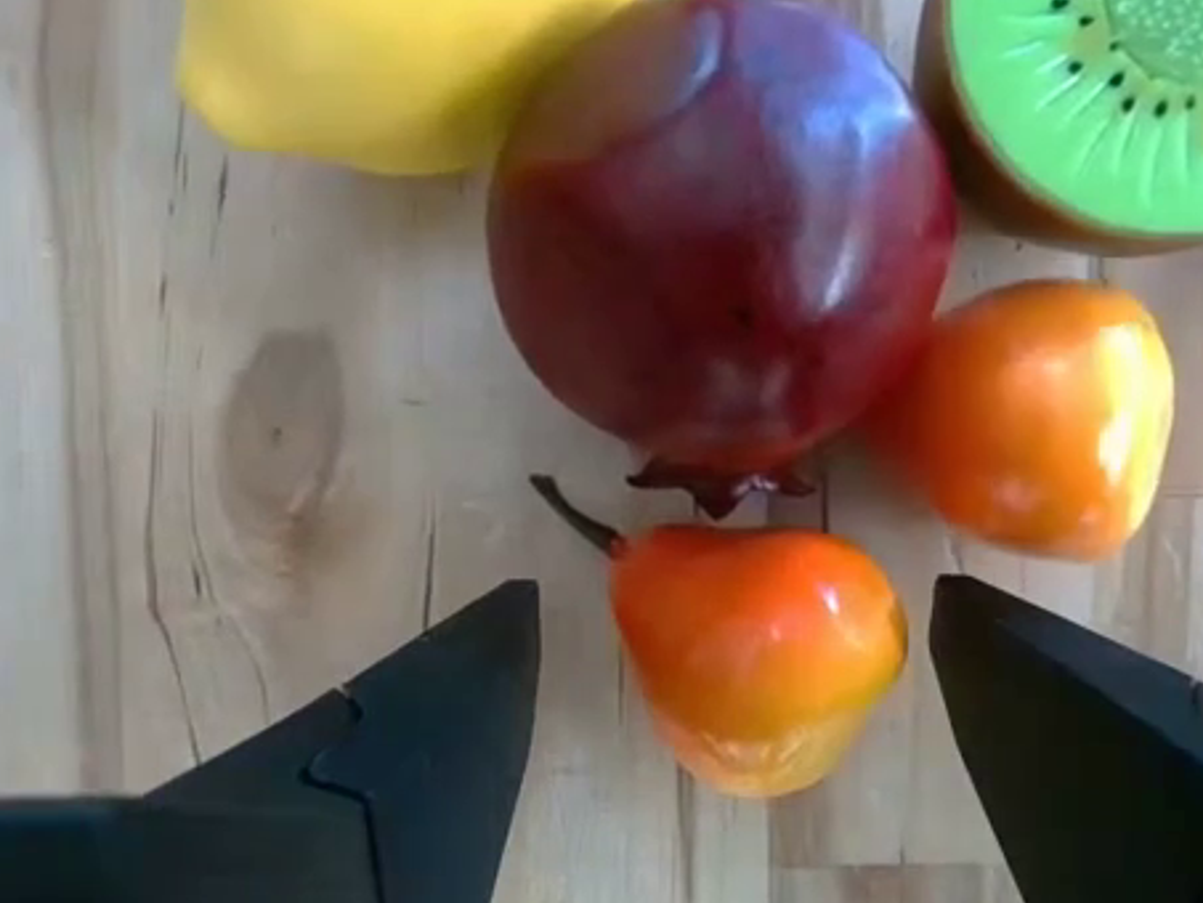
**Question:** Looking at the dark red fruit @ (721,235), how wide is it?
**Answer:** Looks like 4.4 cm.

**Question:** Say the depth of the dark red fruit @ (721,235).
**Answer:** Estimated at 7.3 cm.

**Question:** I need to know which is nearer the camera, the cut kiwi @ (1185,102) or the stem @ (577,516).
**Answer:** Going with the cut kiwi.

**Question:** how far is it the dark red fruit @ (721,235) to the cut kiwi @ (1185,102)
**Answer:** Roughly 5.0 cm.

